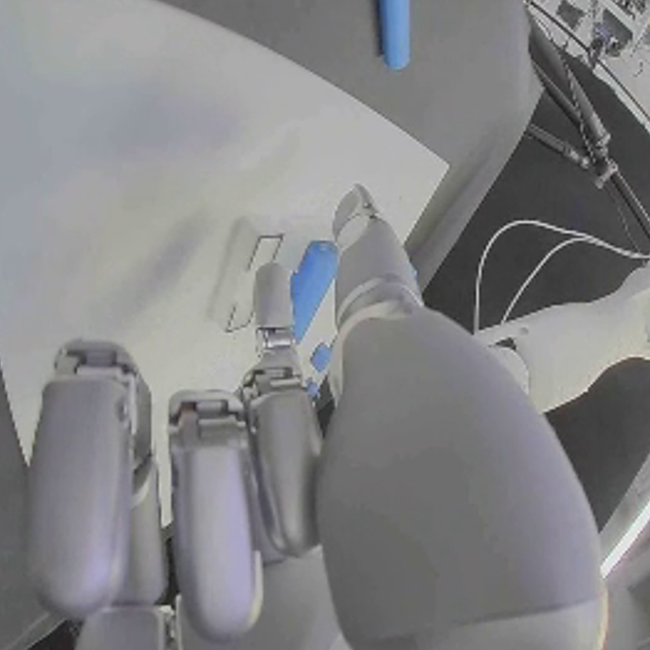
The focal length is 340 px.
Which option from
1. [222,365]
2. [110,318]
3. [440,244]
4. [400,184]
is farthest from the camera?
[440,244]

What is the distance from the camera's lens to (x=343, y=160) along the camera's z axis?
19.8 centimetres

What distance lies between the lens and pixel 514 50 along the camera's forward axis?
0.282 m

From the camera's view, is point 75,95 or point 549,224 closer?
point 75,95

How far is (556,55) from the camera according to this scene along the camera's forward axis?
47.7cm

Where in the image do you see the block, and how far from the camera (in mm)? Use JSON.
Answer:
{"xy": [311, 286], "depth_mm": 207}

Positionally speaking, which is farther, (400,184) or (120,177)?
(400,184)

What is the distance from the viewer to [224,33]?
0.320 feet

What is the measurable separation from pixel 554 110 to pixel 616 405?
26.20 inches

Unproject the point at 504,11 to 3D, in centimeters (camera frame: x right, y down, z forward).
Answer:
(14.8, -21.8, 21.4)

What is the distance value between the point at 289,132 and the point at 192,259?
6.7 centimetres

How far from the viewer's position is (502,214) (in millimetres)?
671

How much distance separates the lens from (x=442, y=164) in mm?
337

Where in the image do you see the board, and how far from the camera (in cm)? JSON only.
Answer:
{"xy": [110, 182], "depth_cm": 9.9}

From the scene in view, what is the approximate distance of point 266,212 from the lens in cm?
17.5

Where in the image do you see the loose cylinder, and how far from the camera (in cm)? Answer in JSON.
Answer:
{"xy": [393, 8], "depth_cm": 13.1}

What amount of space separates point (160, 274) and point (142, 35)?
3.32 inches

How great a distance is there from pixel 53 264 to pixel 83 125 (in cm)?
4.1

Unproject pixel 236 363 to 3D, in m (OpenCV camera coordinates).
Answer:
(-0.068, 0.023, 0.252)

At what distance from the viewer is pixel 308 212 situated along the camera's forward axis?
0.671ft
